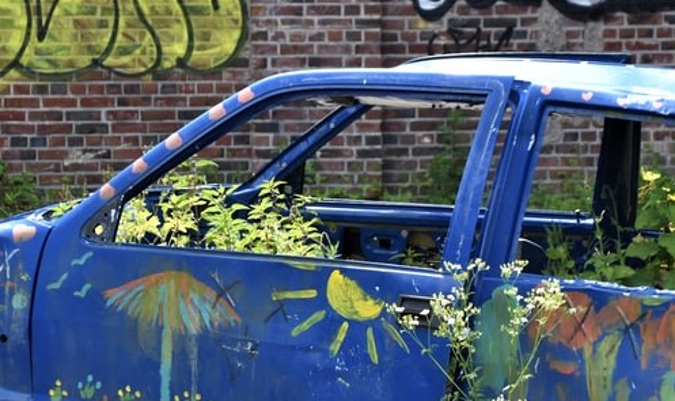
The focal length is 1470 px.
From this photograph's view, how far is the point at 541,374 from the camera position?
14.0 feet

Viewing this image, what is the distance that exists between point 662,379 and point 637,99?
33.4 inches

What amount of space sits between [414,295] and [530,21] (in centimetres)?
719

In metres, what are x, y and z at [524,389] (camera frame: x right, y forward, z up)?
(0.55, 4.27, -0.55)

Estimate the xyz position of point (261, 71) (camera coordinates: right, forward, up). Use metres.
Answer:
(-0.57, 11.19, 0.97)

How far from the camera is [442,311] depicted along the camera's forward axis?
4.16m

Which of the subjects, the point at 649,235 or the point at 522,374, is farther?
the point at 649,235

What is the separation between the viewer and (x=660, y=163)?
1130 centimetres

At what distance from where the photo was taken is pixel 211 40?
36.8 feet

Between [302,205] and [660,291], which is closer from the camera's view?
[660,291]

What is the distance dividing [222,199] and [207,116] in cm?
45

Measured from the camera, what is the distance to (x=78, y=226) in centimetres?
470

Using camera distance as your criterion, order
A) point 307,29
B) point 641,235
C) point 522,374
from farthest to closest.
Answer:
point 307,29
point 641,235
point 522,374

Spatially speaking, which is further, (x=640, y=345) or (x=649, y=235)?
(x=649, y=235)

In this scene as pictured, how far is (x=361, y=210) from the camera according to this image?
5683mm

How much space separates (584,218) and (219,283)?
62.3 inches

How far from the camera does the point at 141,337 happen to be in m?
4.61

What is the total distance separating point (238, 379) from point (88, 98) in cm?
703

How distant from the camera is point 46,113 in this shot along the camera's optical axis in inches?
443

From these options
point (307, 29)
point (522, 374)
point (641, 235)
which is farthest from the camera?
point (307, 29)

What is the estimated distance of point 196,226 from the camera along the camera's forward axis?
16.2ft

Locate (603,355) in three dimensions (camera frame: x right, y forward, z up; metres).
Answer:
(0.77, 4.20, -0.45)

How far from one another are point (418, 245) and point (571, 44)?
6013mm
